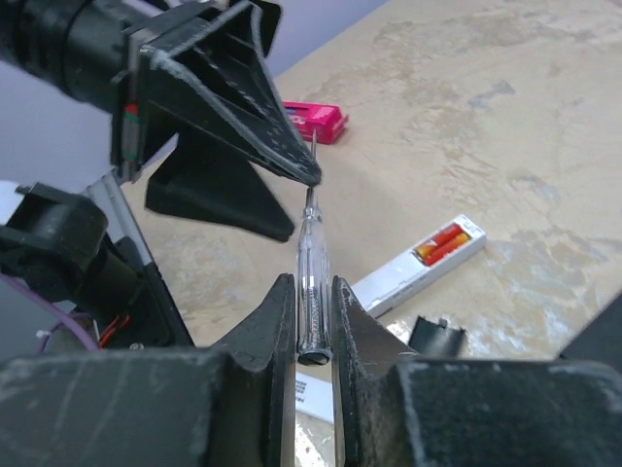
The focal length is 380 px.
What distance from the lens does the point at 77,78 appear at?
0.185 m

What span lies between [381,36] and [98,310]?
57.9 centimetres

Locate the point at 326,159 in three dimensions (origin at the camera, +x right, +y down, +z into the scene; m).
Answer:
(0.009, -0.101, 0.482)

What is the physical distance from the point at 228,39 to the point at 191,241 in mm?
319

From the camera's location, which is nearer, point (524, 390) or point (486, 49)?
point (524, 390)

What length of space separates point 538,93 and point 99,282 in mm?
516

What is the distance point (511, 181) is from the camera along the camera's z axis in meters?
0.369

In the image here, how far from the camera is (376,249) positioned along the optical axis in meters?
0.373

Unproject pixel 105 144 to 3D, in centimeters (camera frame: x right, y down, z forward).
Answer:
(-34.6, -15.4, 61.4)

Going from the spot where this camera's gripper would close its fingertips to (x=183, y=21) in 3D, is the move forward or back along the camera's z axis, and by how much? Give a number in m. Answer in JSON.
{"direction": "forward", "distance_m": 0.024}

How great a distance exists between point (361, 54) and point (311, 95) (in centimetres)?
11.4

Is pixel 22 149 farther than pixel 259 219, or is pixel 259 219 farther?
pixel 22 149

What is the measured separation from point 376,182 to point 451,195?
3.32 inches

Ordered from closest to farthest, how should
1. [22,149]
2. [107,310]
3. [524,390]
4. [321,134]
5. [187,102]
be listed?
[524,390], [187,102], [107,310], [321,134], [22,149]

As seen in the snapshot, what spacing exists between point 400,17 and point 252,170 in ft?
1.883

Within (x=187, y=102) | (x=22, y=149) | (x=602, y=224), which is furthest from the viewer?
(x=22, y=149)

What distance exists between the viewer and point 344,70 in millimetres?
602

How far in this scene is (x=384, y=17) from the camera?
2.194ft

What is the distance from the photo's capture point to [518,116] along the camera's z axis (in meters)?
0.418

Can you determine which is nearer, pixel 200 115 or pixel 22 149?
pixel 200 115

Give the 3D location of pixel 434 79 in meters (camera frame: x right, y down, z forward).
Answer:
(0.156, -0.214, 0.509)

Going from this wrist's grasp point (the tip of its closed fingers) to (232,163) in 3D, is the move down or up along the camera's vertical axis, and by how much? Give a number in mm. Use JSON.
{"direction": "up", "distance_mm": 60}

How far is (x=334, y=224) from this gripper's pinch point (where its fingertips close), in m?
0.265

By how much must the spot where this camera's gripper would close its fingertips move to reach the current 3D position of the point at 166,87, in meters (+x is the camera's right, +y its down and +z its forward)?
(-0.060, -0.080, 0.004)

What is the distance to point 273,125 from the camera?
17.8 cm

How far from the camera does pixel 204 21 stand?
0.585ft

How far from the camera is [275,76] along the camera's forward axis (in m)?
0.681
